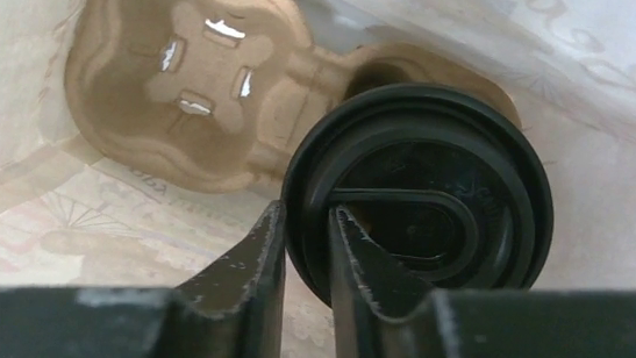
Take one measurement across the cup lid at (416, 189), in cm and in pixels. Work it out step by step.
Physical size ~ 8.0 cm
Endpoints: (285, 202), (546, 178)
Size in the image = sqrt((546 - 285)**2 + (202 - 178)**2) = 262 px
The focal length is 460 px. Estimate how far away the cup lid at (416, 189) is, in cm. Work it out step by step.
Distance from the camera = focal length * physical size / size in the image = 460 * 8.0 / 262 = 14.0 cm
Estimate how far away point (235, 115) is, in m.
0.200
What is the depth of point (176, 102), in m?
0.205
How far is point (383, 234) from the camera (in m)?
0.145
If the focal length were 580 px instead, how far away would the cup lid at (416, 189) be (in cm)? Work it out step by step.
Distance from the camera = focal length * physical size / size in the image = 580 * 8.0 / 262 = 17.7 cm
